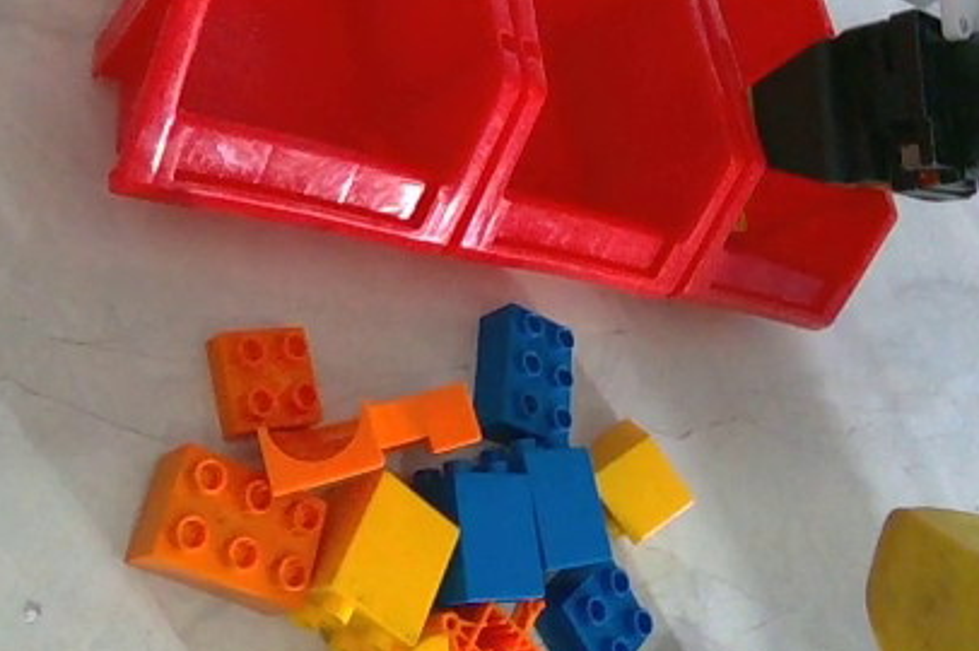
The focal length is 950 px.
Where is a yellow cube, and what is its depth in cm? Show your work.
Pixel: (645, 493)
Endpoints: (602, 438), (663, 524)
Size in the image = sqrt((663 - 602)^2 + (524 - 438)^2) = 105 px
Physical size ≈ 3.9 cm
Depth = focal length * physical size / size in the image = 950 * 3.9 / 105 = 35.3 cm
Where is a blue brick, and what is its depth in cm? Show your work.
Pixel: (522, 348)
Endpoints: (476, 372), (572, 376)
Size in the image = sqrt((572 - 476)^2 + (376 - 372)^2) = 96 px
Physical size ≈ 3.7 cm
Depth = focal length * physical size / size in the image = 950 * 3.7 / 96 = 36.6 cm
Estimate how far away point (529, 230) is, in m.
0.350
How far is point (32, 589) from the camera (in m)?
0.242
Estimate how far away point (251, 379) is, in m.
0.292
